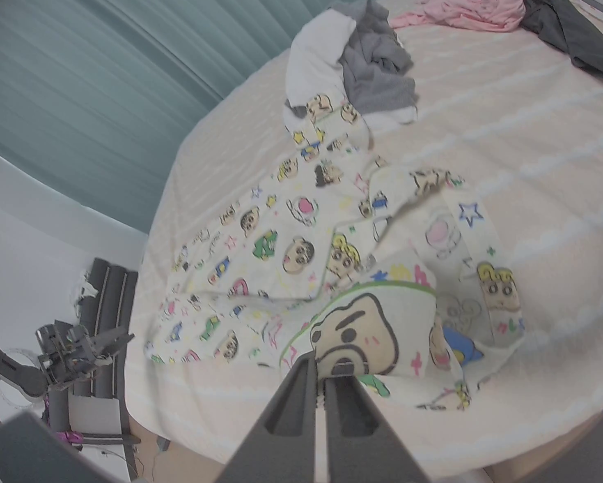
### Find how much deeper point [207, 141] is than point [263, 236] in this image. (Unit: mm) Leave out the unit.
485

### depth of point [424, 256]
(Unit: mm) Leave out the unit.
184

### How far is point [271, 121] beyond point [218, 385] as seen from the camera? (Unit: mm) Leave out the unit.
245

